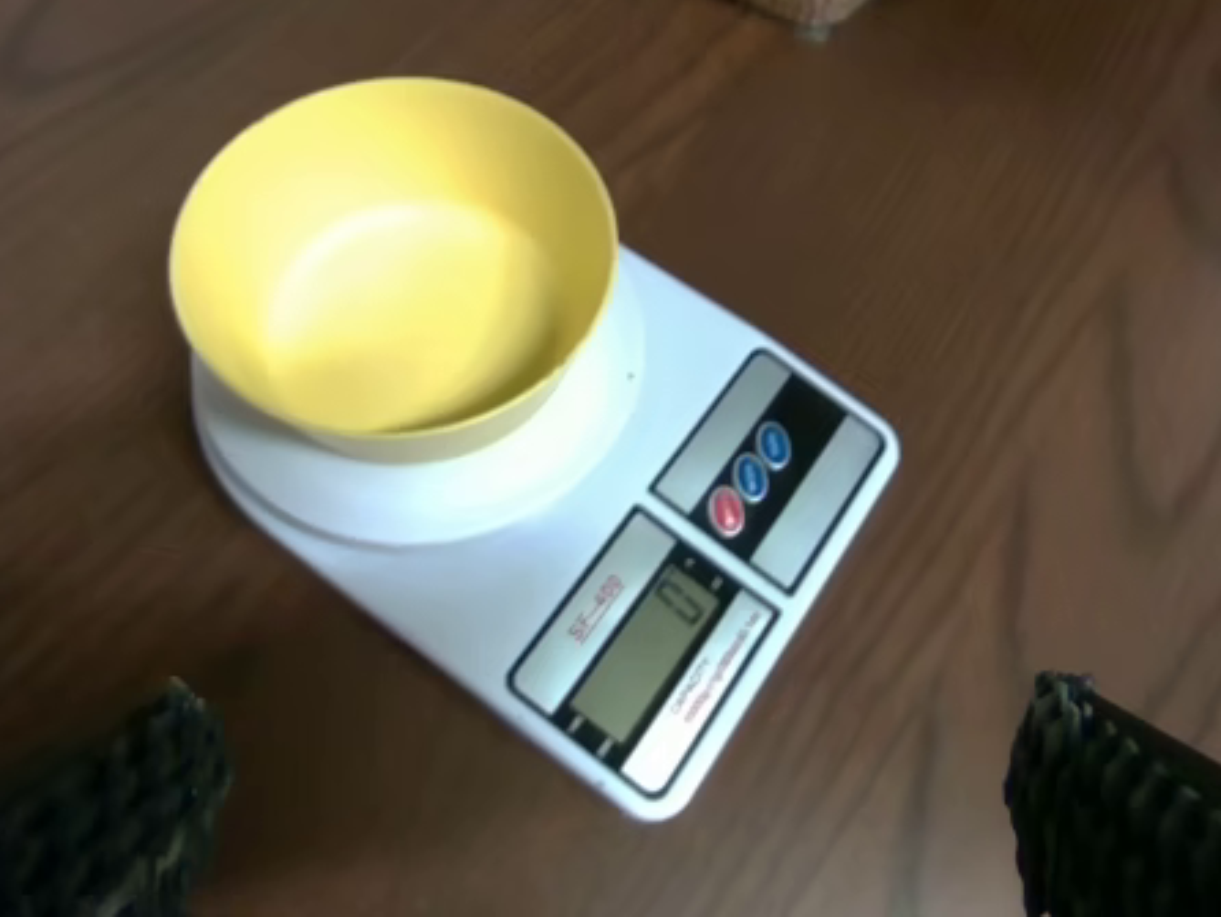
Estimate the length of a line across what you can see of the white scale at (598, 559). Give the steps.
Real size ≈ 15.1 cm
Edge pixels: (401, 636), (662, 271)
Size in pixels = √((662 − 401)² + (636 − 271)²) = 449 px
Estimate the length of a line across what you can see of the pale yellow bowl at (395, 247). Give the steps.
Real size ≈ 11.4 cm
Edge pixels: (220, 153), (568, 362)
Size in pixels = √((568 − 220)² + (362 − 153)²) = 406 px
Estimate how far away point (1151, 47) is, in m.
0.428
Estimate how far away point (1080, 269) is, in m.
0.362
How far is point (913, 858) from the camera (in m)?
0.257
